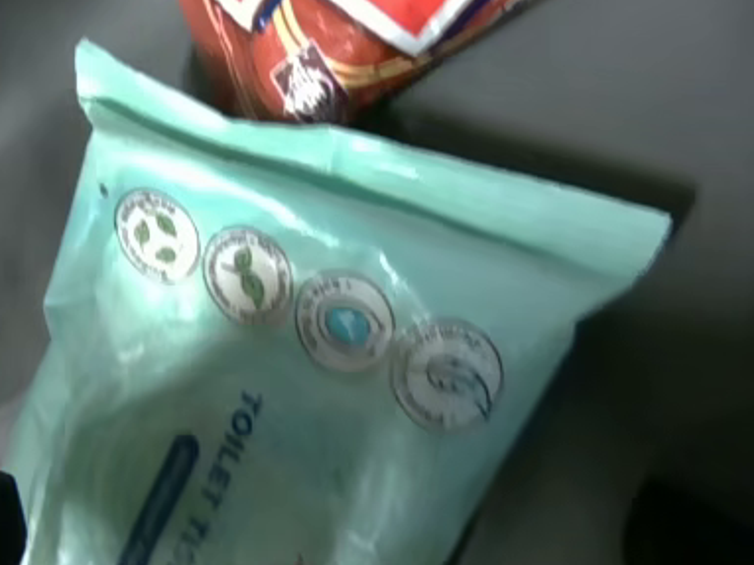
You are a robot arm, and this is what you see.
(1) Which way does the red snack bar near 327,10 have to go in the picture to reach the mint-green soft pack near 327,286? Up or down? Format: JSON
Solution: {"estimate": "down"}
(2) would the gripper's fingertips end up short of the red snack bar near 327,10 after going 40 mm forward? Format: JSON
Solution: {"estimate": false}
